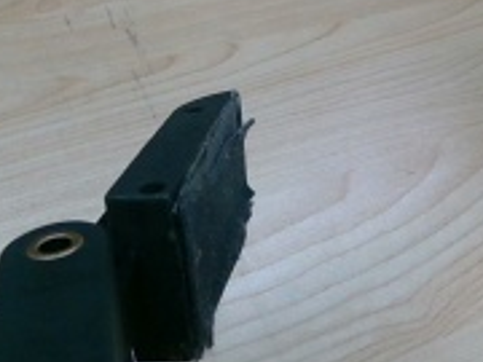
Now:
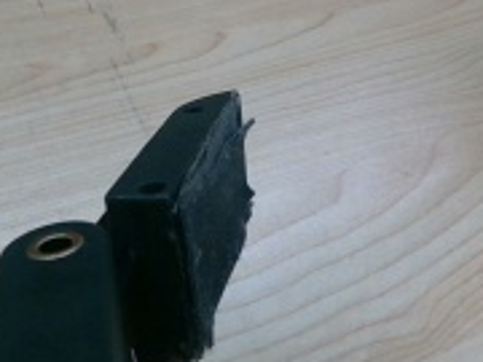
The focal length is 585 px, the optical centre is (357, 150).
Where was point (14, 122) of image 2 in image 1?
[46, 130]
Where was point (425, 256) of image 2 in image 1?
[427, 248]
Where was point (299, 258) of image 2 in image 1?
[308, 251]
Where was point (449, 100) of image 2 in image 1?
[451, 102]
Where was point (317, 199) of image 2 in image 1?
[325, 197]
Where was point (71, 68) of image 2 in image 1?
[96, 80]
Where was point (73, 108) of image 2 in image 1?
[99, 117]
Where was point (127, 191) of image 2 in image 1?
on the gripper
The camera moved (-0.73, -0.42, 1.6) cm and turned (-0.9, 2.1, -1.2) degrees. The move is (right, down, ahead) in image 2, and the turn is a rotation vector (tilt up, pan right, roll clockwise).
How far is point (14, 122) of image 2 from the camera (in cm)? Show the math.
In image 1: (46, 130)
Lens distortion: small
With the camera's turn undone = (46, 130) rotated by (0.9, -2.1, 1.2) degrees = (18, 113)
Parallax in y = 113 − 122 = -9 px, too small to triangulate
Depth by eye ≈ 22.8 cm
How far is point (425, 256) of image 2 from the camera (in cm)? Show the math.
In image 1: (427, 248)
Lens distortion: small
With the camera's turn undone = (427, 248) rotated by (0.9, -2.1, 1.2) degrees = (403, 239)
Parallax in x = 403 − 425 = -22 px
Pixels from centre = 403 − 357 = 46 px
Depth = (focal length × move right − pixels from centre × move ahead) / parallax = (585 × (-0.73) − 46 × 1.6) / (-22) = (-427.05 − 73.6) / (-22) = -500.65 / (-22) = 22.8 cm
